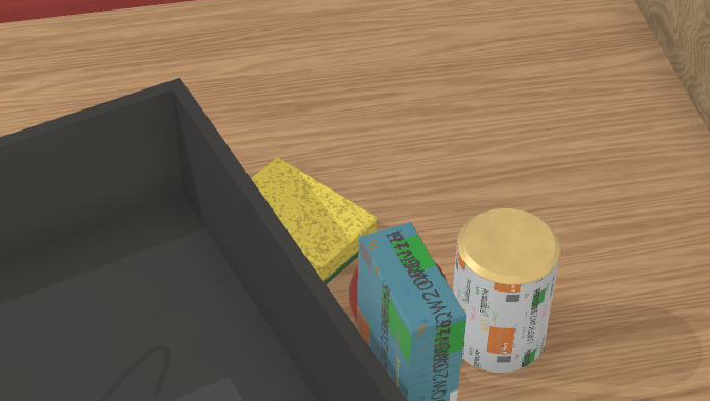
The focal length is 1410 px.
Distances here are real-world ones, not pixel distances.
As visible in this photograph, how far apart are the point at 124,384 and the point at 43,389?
6.0cm

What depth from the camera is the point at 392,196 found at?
119.5 cm

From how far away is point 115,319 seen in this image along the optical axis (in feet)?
3.586

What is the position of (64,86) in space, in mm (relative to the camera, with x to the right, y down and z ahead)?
(-265, -104, 1288)

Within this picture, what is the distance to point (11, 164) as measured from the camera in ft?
3.521

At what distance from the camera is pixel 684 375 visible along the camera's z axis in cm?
106.5

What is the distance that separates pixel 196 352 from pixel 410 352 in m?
0.242

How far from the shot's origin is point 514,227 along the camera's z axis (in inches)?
40.13

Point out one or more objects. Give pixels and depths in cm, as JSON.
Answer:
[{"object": "can", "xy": [505, 287], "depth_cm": 99.1}, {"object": "box", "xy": [412, 324], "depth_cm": 87.6}]

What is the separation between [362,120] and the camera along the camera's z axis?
4.138ft

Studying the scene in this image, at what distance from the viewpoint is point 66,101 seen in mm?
1274

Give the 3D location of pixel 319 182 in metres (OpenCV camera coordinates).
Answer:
(-0.029, -0.015, 1.166)

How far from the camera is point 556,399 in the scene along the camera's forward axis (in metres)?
1.048

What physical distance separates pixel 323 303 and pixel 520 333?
16.3cm

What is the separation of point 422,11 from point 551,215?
292 millimetres
